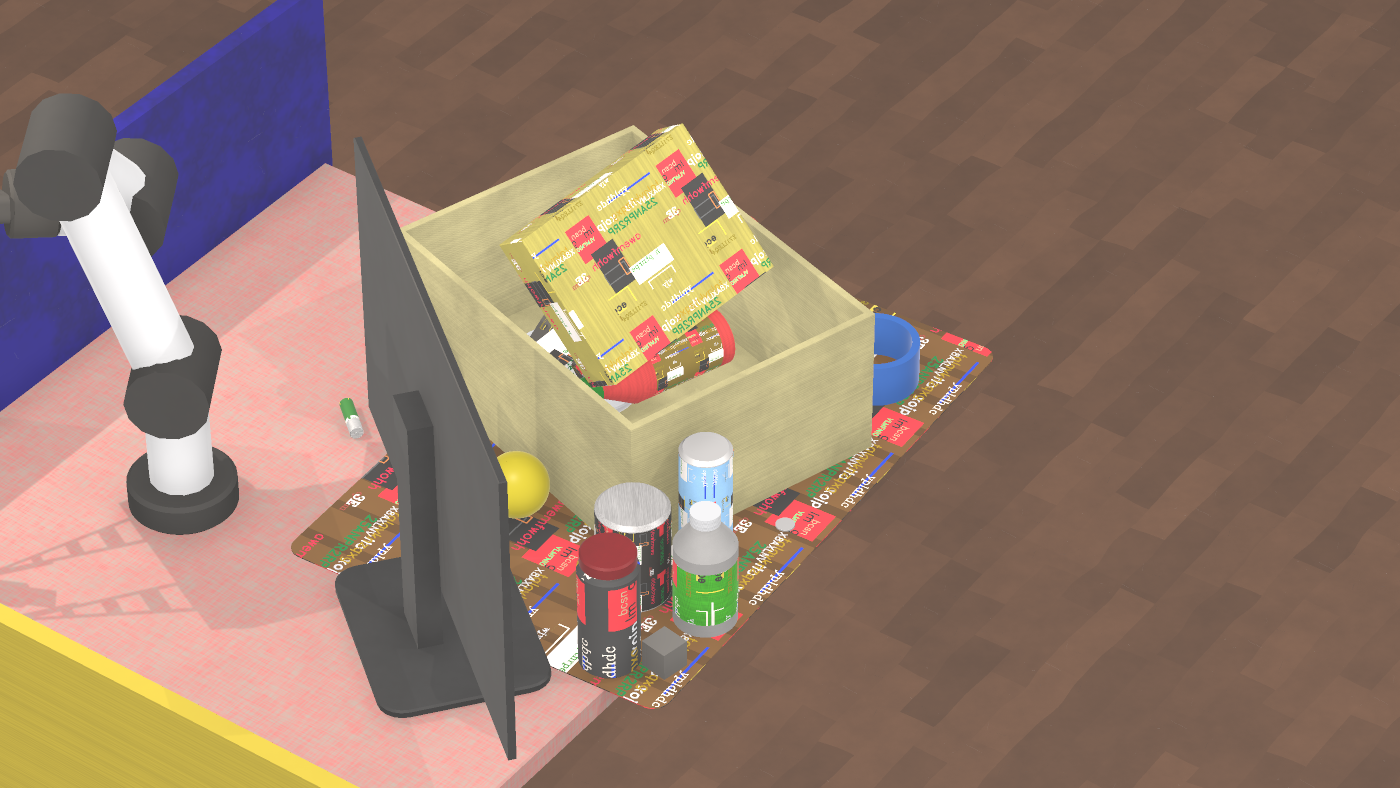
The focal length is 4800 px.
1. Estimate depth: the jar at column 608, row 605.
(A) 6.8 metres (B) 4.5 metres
B
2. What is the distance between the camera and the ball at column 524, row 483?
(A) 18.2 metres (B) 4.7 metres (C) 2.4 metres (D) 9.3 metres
B
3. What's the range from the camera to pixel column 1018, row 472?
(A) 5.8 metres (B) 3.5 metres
A
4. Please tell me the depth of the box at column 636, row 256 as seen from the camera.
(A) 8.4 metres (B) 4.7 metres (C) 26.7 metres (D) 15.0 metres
B
